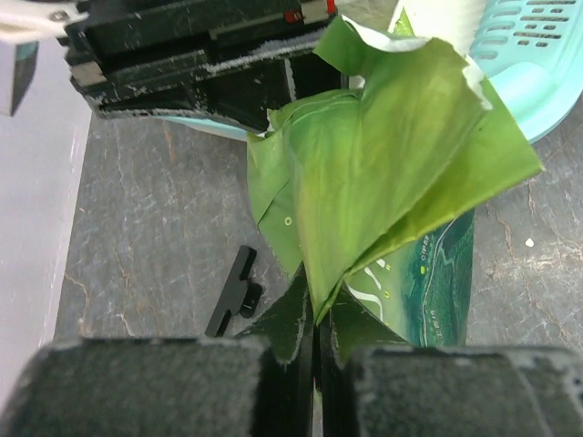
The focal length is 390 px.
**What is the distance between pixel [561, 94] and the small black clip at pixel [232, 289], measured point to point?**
33.1 centimetres

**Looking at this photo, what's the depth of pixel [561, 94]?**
24.9 centimetres

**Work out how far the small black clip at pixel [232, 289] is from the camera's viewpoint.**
41.2 centimetres

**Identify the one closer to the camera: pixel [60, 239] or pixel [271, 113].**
Pixel [271, 113]

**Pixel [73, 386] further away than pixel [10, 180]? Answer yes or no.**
No

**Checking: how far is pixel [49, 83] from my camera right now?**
59.3 centimetres

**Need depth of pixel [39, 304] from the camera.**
52.5 centimetres

